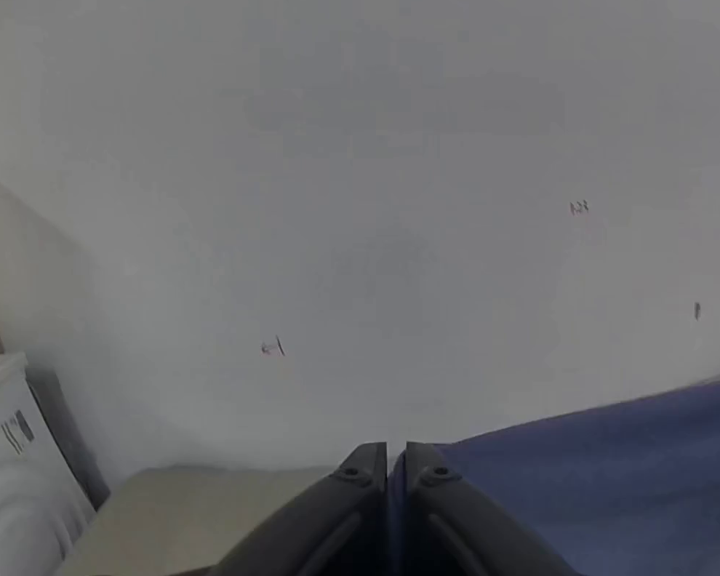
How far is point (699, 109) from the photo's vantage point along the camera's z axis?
2.094 ft

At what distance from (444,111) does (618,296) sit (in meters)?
0.53

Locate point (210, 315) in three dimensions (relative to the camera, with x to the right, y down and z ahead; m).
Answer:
(-0.304, 0.056, 0.806)

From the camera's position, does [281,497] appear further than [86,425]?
No

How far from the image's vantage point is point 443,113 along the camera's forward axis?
0.68 meters

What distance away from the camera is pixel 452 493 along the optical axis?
0.276 ft

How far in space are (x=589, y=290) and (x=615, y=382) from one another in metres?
0.25

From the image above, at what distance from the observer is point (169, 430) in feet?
2.92

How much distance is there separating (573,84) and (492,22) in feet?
0.64

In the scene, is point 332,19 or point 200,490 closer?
point 332,19

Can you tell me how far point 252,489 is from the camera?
0.77 meters

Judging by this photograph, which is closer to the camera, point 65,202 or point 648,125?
point 648,125

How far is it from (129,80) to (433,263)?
71.3cm

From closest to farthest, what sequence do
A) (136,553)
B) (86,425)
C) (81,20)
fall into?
(136,553)
(81,20)
(86,425)

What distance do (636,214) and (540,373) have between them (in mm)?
396

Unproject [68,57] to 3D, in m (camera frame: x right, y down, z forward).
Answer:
(-0.652, -0.491, 0.667)

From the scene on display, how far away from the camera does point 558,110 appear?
2.191 ft

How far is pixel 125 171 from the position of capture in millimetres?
734

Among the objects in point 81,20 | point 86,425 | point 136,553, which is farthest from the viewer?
point 86,425

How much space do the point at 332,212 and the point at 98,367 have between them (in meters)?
0.68

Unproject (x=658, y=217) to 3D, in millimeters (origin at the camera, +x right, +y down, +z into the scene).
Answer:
(630, -149, 712)

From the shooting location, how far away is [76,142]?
720 mm

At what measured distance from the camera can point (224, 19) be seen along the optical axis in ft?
2.12
